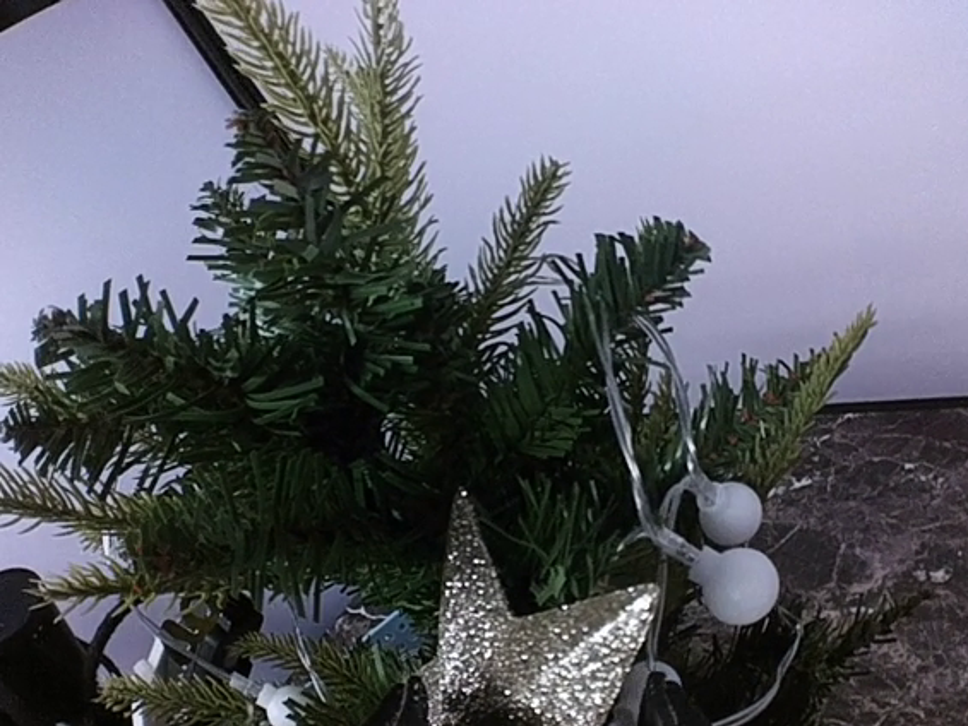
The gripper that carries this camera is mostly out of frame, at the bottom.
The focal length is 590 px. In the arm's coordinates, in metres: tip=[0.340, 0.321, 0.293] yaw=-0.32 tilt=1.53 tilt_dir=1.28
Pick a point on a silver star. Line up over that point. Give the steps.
Silver star: at (523, 677)
Going straight down, the gripper lands at: (534, 709)
Gap right in the image ≈ 0.005 m
Gap up in the image ≈ -0.003 m
Image right, in the arm's axes = (cos(yaw), sin(yaw)) = (cos(-0.32), sin(-0.32)) = (0.949, -0.315)
Image up, in the arm's axes = (-sin(yaw), cos(yaw)) = (0.315, 0.949)
Move = gap right × image right + gap up × image up = 0.005 × (0.949, -0.315) + (-0.003) × (0.315, 0.949) = (0.004, -0.004) m
Target = tip + move = (0.340, 0.321) + (0.004, -0.004) = (0.344, 0.317) m
Distance to move = √(0.004² + (-0.004)²) = 0.006 m
Lined up before the move (within 0.02 m)? 0.006 < 0.02, so yes
